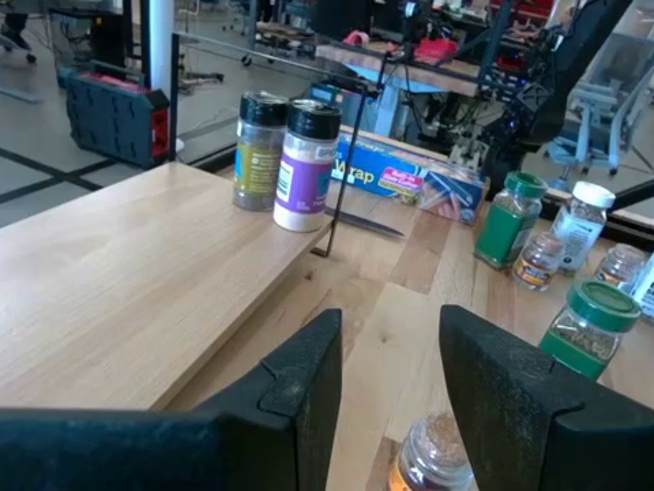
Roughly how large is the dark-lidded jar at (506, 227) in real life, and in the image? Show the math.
Physical size: about 10.8 cm
Opposite edges: (489, 262), (532, 175)
Size in the image = sqrt((532 - 489)^2 + (262 - 175)^2) = 97 px
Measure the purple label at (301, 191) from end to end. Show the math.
Physical size: about 4.6 cm
Opposite edges: (298, 212), (307, 162)
Size in the image = sqrt((307 - 298)^2 + (212 - 162)^2) = 51 px
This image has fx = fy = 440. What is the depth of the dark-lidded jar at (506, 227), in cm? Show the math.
Depth = focal length * physical size / size in the image = 440 * 10.8 / 97 = 49.0 cm
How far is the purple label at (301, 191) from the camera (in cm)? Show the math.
Depth = focal length * physical size / size in the image = 440 * 4.6 / 51 = 39.7 cm
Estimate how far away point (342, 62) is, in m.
2.047
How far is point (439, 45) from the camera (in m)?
2.248
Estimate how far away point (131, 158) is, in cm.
226.8
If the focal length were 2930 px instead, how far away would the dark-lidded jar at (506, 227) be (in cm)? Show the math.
Depth = focal length * physical size / size in the image = 2930 * 10.8 / 97 = 326.2 cm
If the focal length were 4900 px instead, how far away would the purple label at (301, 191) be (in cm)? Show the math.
Depth = focal length * physical size / size in the image = 4900 * 4.6 / 51 = 442.0 cm
